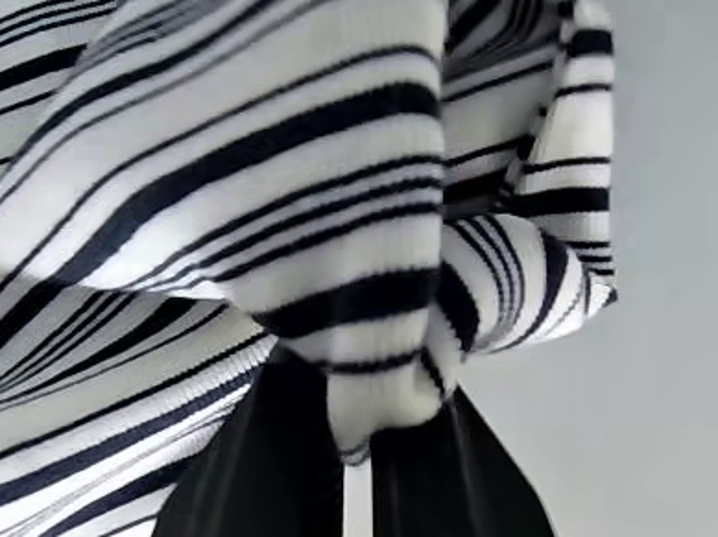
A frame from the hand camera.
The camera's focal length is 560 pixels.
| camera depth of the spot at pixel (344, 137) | 72 mm |
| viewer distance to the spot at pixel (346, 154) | 72 mm |
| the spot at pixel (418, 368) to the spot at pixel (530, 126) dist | 59 mm |
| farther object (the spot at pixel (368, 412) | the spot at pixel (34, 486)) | the spot at pixel (34, 486) |
